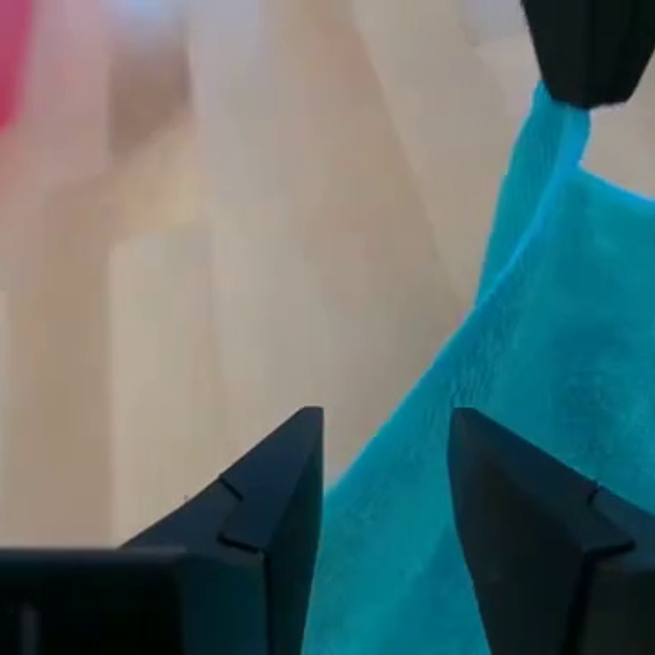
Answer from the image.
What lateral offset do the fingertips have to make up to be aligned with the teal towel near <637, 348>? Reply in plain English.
The TCP must translate sideways to align with the teal towel near <637, 348>, by 9.0cm right.
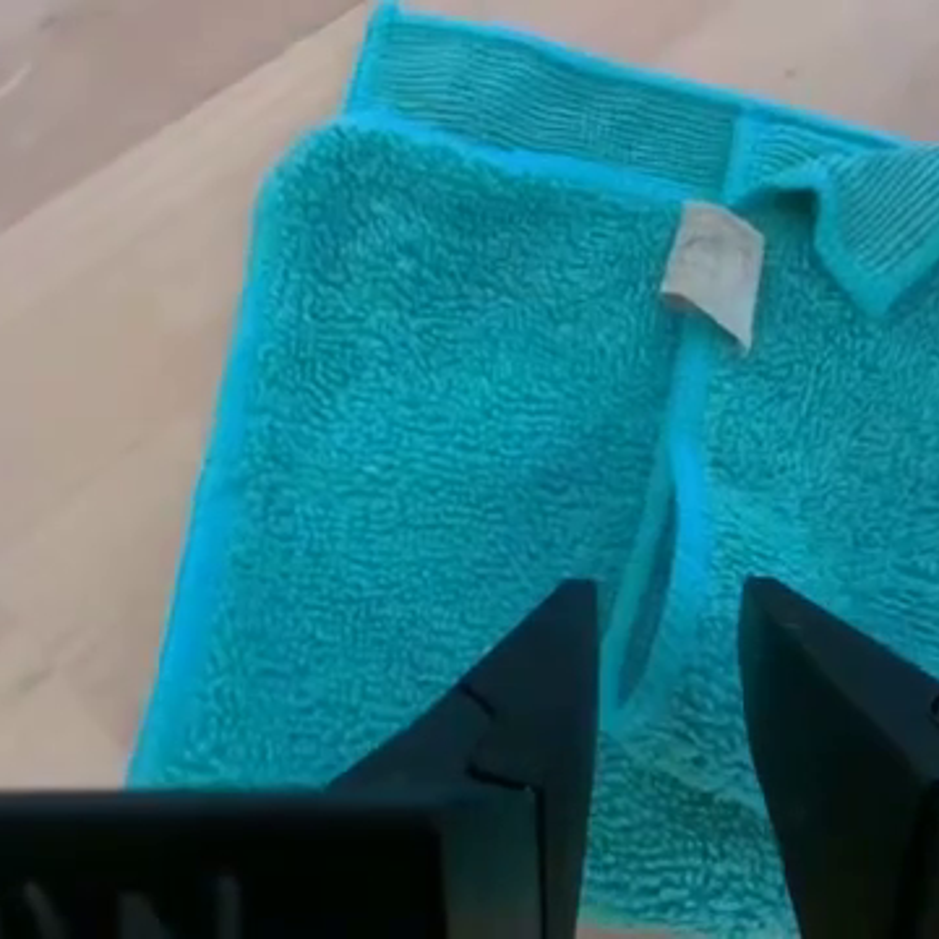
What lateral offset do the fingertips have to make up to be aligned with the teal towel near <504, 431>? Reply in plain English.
The TCP must translate sideways to align with the teal towel near <504, 431>, by 2.4cm left.
